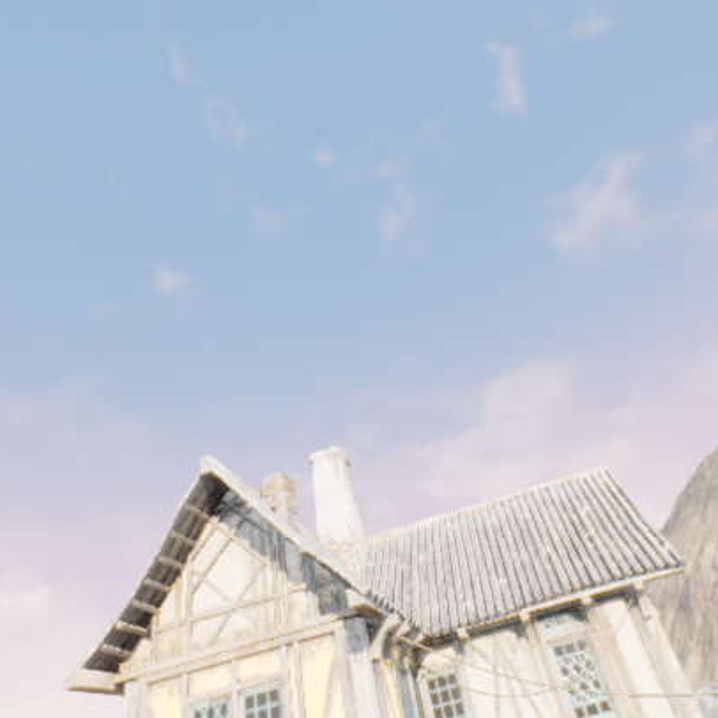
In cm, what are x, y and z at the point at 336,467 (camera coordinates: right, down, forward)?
(-57, 298, 1514)

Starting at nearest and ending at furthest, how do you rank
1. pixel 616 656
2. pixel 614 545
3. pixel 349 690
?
pixel 349 690
pixel 616 656
pixel 614 545

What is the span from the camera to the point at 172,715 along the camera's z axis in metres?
8.91

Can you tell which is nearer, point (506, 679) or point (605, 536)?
point (506, 679)

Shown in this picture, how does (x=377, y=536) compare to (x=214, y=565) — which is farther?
(x=377, y=536)

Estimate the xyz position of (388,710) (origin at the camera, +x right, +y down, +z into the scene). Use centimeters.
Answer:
(45, 534, 854)

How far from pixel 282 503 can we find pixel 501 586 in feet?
15.3

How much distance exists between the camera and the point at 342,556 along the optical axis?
1368 centimetres

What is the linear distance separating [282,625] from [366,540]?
5.86 meters

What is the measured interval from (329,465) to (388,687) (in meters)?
6.88

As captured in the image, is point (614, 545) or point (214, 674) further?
point (614, 545)

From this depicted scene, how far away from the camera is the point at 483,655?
1064 centimetres

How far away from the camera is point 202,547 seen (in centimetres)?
1029

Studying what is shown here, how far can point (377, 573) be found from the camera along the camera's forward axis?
13.3m

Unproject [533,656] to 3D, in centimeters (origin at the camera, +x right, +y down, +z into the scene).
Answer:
(323, 555, 1038)

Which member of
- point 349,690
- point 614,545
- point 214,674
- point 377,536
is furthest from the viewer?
point 377,536

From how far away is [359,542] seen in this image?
46.3 ft

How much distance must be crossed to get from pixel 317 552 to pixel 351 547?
5301 millimetres

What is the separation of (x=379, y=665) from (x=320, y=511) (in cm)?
600

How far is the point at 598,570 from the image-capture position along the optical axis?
1058 centimetres

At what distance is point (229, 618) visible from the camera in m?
9.40

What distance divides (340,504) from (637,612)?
7.05 metres

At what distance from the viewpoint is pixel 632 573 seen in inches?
402
